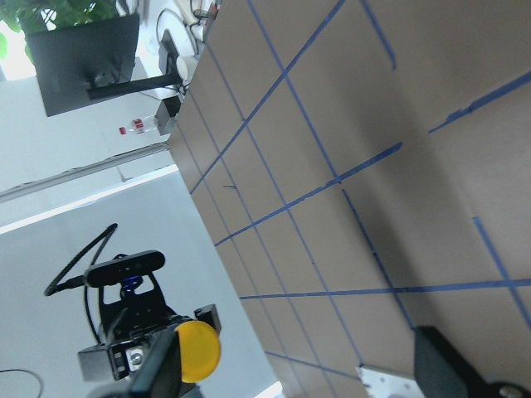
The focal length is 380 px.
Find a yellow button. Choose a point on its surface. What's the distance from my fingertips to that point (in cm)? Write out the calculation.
Where the fingertips would meet: at (296, 340), depth ≈ 16.0 cm
Yellow button: at (200, 343), depth ≈ 29.8 cm
Forward = object depth − fingertip depth = 29.8 − 16.0 = 13.8 cm
Right of the fingertips ≈ -6.5 cm
Down from the fingertips ≈ 5.5 cm
Straight-line distance = √(forward² + right² + down²) = √(13.8² + (-6.5)² + 5.5²) = 16.2 cm
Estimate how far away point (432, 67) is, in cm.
50.6
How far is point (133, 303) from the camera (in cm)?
40.3
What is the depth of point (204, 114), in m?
1.191
